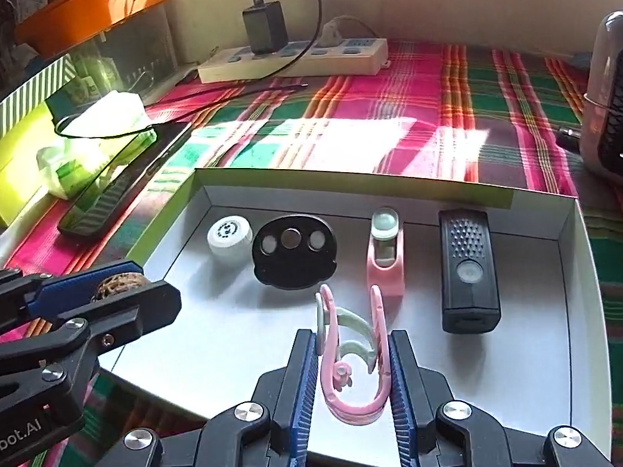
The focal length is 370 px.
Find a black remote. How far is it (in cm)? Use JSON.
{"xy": [468, 261], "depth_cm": 17.0}
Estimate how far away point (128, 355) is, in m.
0.179
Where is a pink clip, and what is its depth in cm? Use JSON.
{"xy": [386, 255], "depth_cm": 18.6}
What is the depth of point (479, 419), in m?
0.074
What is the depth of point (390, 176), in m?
0.201
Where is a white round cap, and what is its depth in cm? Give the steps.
Position in the image: (229, 235)
Edge pixels: (226, 265), (232, 215)
Apparent size = √((232 - 226)² + (265 - 215)²) = 50 px
True size ≈ 3.0 cm
Distance = focal length × true size / apparent size = 370 × 3.0 / 50 = 22.2 cm
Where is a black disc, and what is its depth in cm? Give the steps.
Position in the image: (295, 250)
Edge pixels: (251, 257), (337, 247)
Apparent size = √((337 - 251)² + (257 - 247)²) = 87 px
True size ≈ 4.8 cm
Distance = focal length × true size / apparent size = 370 × 4.8 / 87 = 20.4 cm
